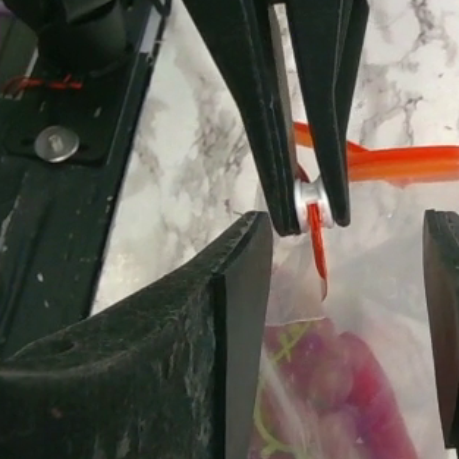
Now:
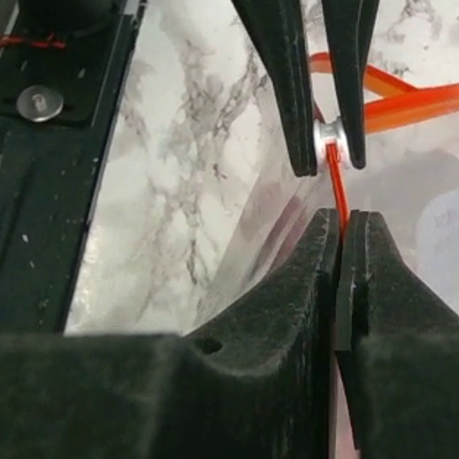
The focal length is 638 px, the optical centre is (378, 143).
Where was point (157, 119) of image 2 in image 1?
[170, 156]
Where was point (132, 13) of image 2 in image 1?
[148, 51]
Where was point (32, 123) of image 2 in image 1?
[49, 164]
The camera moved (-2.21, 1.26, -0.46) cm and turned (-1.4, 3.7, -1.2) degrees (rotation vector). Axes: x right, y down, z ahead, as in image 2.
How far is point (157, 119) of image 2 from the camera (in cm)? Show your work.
In image 1: (170, 156)
Lens distortion: small
With the camera's turn undone = (170, 156) rotated by (1.4, -3.7, 1.2) degrees = (123, 136)
Disparity in x = 123 - 157 = -34 px
Pixels from centre = 123 - 378 = -255 px
Depth = (focal length * move right - pixels from centre * move ahead) / disparity = (638 * (-2.21) - (-255) * (-0.46)) / (-34) = (-1409.98 - 117.3) / (-34) = -1527.28 / (-34) = 44.9 cm
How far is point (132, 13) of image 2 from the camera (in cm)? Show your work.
In image 1: (148, 51)
Lens distortion: small
With the camera's turn undone = (148, 51) rotated by (1.4, -3.7, 1.2) degrees = (101, 27)
Disparity in x = 101 - 132 = -31 px
Pixels from centre = 101 - 378 = -277 px
Depth = (focal length * move right - pixels from centre * move ahead) / disparity = (638 * (-2.21) - (-277) * (-0.46)) / (-31) = (-1409.98 - 127.42) / (-31) = -1537.4 / (-31) = 49.6 cm
